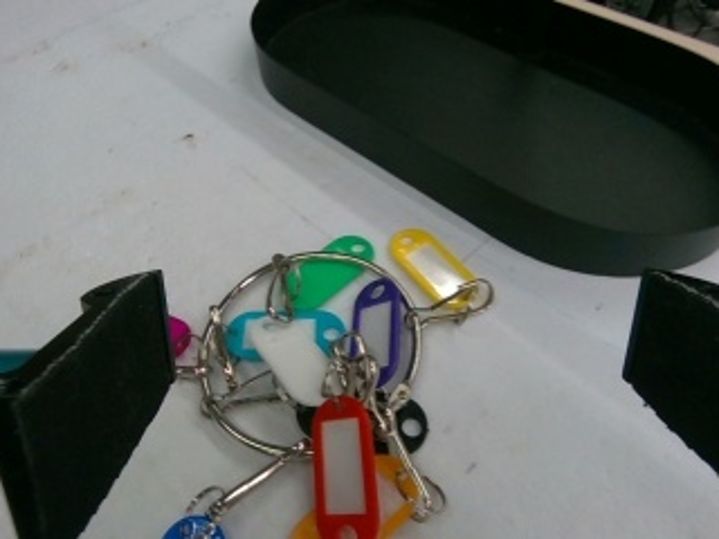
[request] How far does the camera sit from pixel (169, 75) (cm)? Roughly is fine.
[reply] 31cm
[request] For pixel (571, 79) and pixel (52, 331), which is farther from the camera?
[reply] Pixel (571, 79)
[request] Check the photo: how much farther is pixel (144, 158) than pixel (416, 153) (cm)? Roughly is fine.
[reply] 3cm
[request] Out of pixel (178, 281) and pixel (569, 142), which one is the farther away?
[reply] Pixel (569, 142)
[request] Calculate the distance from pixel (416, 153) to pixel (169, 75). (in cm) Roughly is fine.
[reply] 19cm
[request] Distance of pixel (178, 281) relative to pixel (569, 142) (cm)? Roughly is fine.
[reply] 21cm
